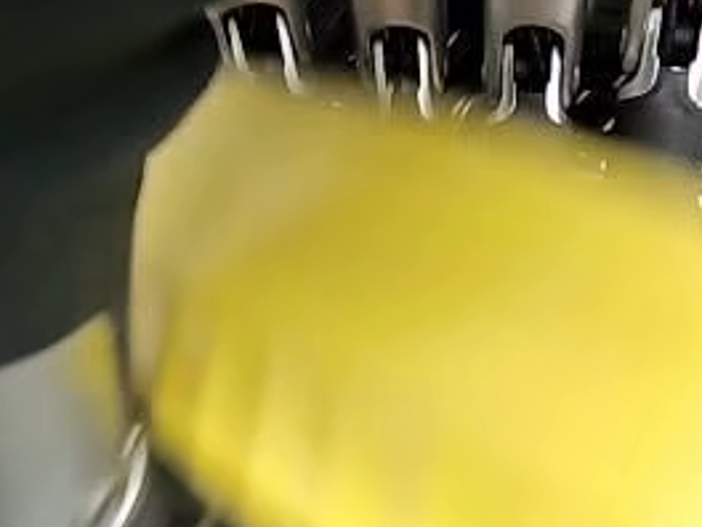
The surface at x=203, y=184 sits 0.107 m from the camera.
The surface at x=557, y=248 sits 0.091 m from the camera.
The surface at x=78, y=464 sits 0.112 m from the camera.
The surface at x=440, y=512 sits 0.099 m from the camera.
